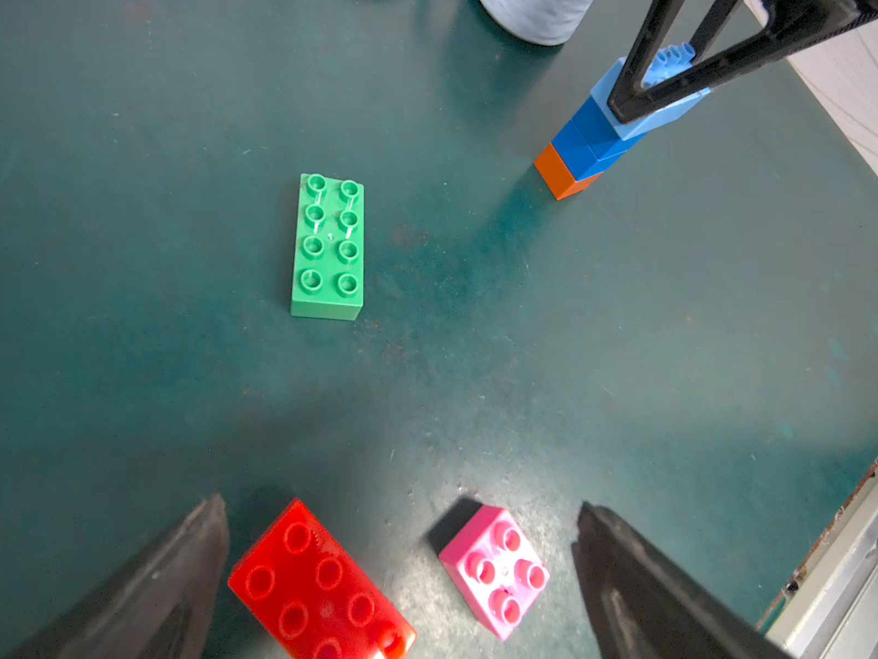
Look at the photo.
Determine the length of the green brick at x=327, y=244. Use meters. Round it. 0.07 m
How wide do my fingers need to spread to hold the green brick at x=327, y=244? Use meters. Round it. 0.03 m
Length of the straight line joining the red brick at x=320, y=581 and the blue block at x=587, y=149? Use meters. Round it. 0.25 m
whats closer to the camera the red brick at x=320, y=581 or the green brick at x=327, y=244 The red brick
